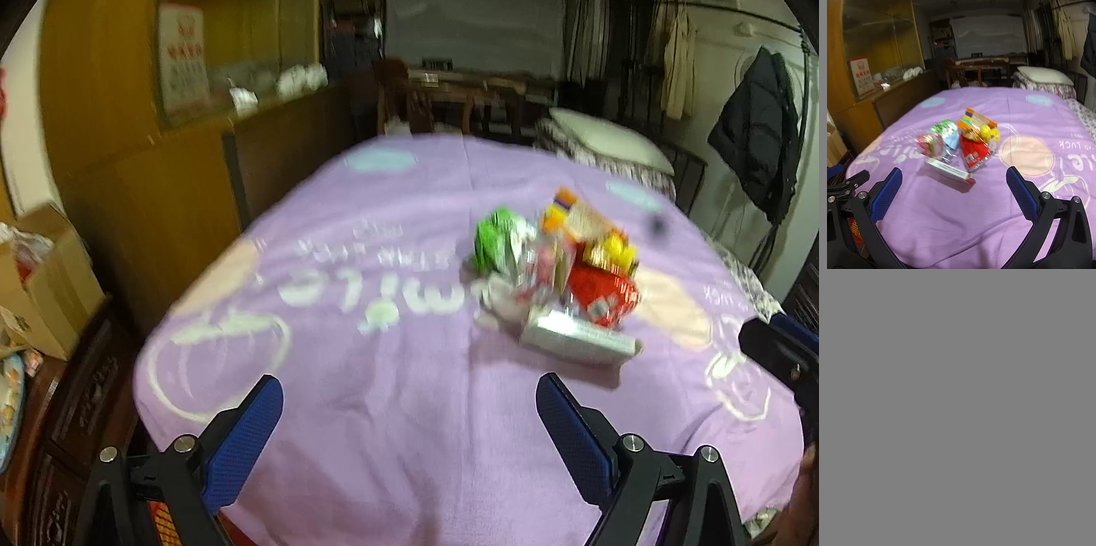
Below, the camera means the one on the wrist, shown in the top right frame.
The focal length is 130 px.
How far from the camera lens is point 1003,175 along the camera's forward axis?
0.26 m

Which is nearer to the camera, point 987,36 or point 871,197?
point 871,197

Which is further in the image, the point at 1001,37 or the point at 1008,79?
the point at 1001,37

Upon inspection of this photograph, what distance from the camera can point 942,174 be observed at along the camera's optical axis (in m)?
0.29

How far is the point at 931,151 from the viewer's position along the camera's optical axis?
0.27m

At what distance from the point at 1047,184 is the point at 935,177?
0.26 m

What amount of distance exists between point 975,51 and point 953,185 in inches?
133.30

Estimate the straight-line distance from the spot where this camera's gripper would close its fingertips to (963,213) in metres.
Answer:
0.14

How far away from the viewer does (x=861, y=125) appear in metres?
0.57

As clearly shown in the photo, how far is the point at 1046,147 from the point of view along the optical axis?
0.30 metres

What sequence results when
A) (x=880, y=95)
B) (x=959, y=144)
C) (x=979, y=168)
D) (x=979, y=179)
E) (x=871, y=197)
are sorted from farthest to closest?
(x=880, y=95), (x=959, y=144), (x=979, y=168), (x=979, y=179), (x=871, y=197)

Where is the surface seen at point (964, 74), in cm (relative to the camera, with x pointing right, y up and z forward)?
(3.4, 61.0, 120.7)

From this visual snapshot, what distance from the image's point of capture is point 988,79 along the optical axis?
283.7 cm

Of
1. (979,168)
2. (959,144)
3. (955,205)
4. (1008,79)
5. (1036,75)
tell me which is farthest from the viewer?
(1008,79)

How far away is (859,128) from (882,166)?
46.3 centimetres

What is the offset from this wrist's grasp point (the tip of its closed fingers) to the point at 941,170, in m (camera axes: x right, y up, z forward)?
(-0.038, -0.044, 0.139)

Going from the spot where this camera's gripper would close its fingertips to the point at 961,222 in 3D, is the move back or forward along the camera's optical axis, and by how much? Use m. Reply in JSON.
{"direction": "forward", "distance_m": 0.062}

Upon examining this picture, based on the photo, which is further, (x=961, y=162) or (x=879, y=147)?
(x=879, y=147)

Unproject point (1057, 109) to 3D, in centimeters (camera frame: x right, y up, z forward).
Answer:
(44.9, 11.2, 46.3)

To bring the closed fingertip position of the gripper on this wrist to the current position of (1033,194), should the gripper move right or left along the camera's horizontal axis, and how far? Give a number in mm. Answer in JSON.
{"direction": "right", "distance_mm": 55}

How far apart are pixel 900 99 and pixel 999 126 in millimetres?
622

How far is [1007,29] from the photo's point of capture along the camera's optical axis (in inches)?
90.03

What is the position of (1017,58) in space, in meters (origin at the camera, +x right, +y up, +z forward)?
(1.522, 1.985, 2.717)

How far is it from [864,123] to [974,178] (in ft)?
2.14

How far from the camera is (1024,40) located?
7.654 ft

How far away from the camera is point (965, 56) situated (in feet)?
9.49

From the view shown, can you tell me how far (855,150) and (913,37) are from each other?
1.44m
